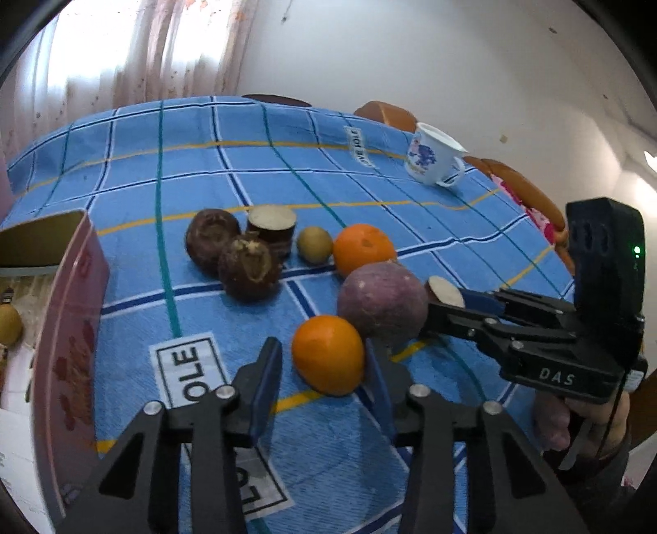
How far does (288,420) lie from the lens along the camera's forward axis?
104 millimetres

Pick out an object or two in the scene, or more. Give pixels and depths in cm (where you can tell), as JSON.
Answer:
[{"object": "small orange", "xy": [329, 353], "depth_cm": 10.5}, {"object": "yellowish fruit", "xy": [9, 325]}, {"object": "pink tin box", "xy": [72, 312]}]

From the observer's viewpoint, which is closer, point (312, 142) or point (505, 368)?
point (505, 368)

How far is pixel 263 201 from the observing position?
8.58 inches

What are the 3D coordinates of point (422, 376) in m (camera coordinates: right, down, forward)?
(0.063, 0.059, 0.139)

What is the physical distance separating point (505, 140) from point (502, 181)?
2.144 feet

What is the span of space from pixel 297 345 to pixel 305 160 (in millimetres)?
275

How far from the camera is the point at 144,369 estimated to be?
9.7 cm

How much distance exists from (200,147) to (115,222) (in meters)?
0.170

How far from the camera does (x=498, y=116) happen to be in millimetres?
1749

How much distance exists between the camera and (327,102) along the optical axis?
6.402 ft

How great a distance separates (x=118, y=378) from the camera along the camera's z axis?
0.291 ft

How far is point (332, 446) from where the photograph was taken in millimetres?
99

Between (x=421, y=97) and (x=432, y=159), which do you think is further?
(x=421, y=97)

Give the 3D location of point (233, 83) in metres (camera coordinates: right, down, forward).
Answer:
(-0.790, -1.772, 1.632)

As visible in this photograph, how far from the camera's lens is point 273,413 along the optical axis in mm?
104

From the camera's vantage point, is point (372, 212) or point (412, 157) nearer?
point (372, 212)

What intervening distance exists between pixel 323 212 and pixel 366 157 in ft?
0.756
